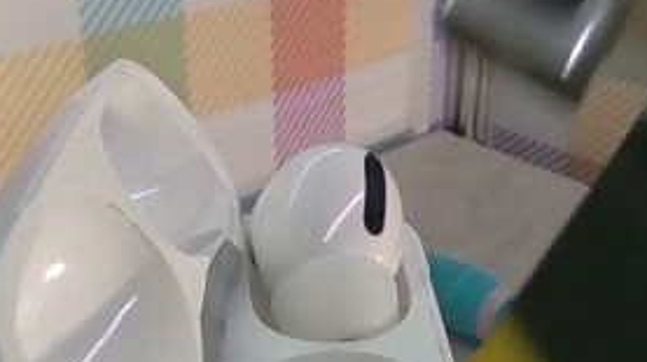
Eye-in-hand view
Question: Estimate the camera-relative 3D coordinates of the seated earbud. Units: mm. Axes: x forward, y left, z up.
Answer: (84, 0, -2)

